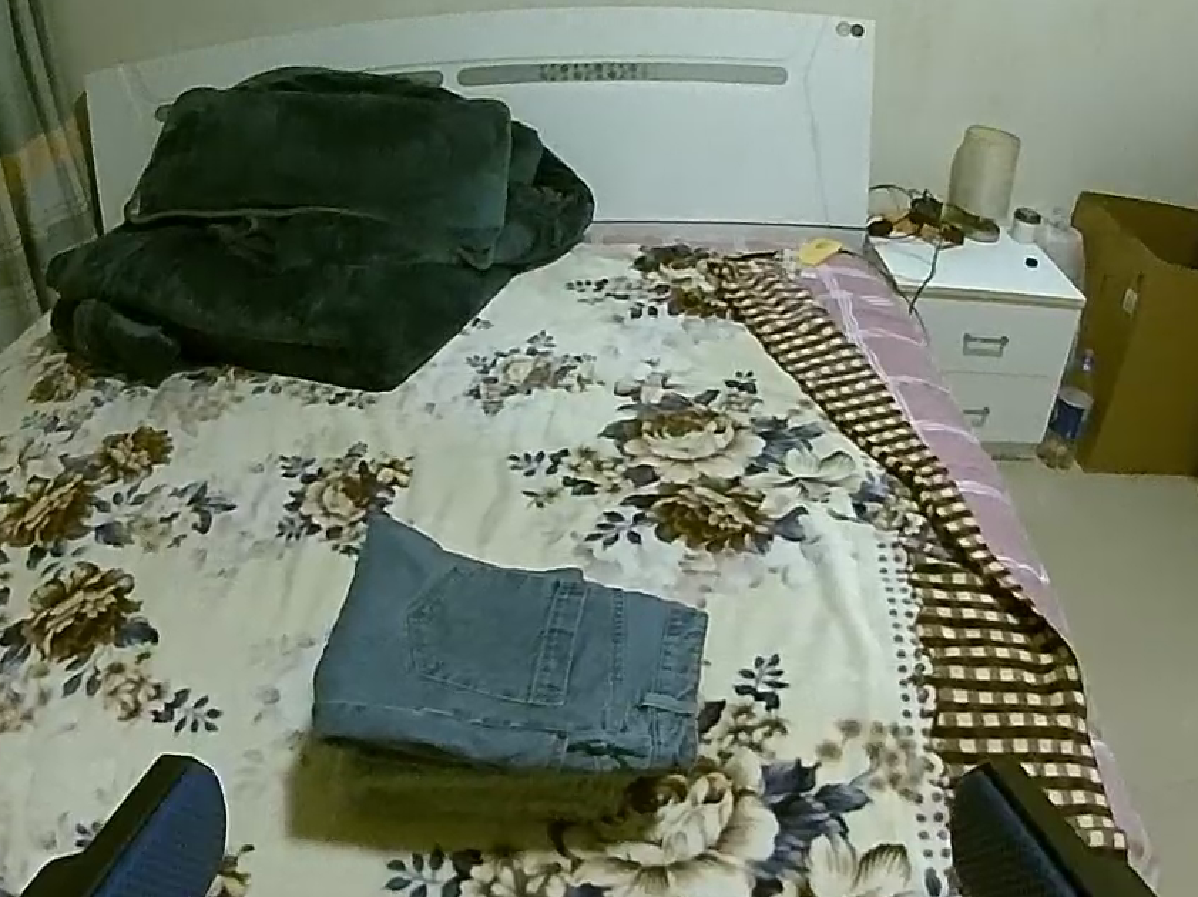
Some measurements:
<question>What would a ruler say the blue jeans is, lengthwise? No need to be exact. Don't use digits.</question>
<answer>thirty-one centimetres</answer>
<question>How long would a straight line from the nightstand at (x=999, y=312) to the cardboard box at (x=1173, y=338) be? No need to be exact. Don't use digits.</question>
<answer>forty-four centimetres</answer>
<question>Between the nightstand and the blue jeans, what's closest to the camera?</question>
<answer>the blue jeans</answer>
